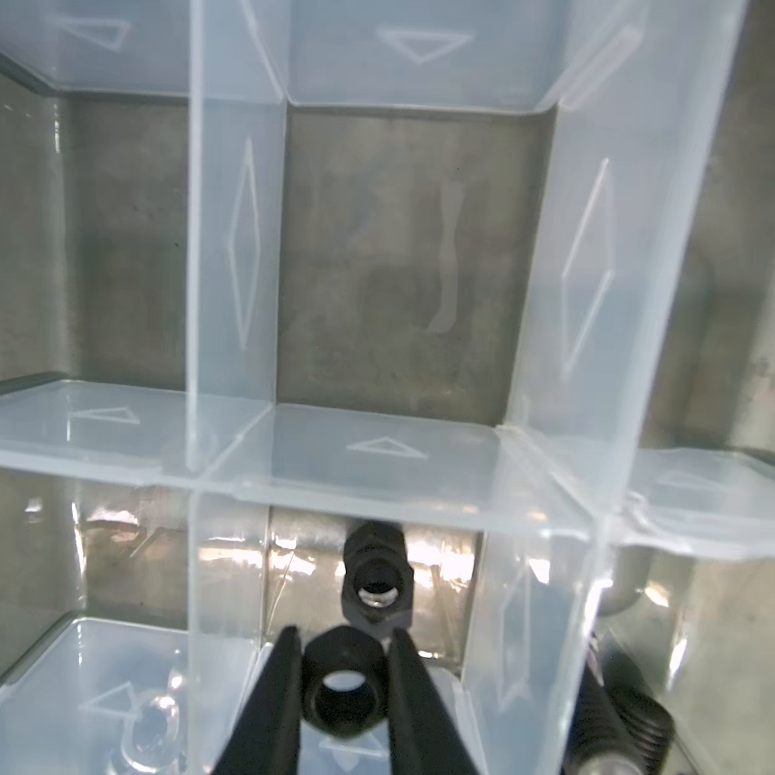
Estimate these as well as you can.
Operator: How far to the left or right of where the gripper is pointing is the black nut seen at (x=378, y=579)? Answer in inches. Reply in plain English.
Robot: The off-center distance of the black nut seen at (x=378, y=579) from the gripper centerline is 0.5 in to the right.
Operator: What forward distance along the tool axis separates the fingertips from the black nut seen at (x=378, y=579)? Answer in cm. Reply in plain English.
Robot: To be level with the black nut seen at (x=378, y=579), the gripper must still advance 2.1 cm.
